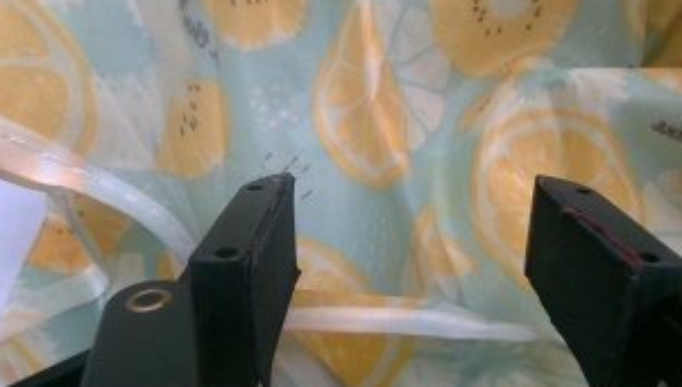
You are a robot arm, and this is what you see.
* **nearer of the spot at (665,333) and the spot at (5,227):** The spot at (665,333).
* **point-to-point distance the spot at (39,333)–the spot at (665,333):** 4.9 in.
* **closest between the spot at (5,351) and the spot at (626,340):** The spot at (626,340).
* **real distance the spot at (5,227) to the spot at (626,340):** 5.6 in.
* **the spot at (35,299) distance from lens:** 4.7 in.
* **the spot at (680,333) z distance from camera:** 2.3 in.
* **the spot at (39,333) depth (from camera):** 4.5 in.
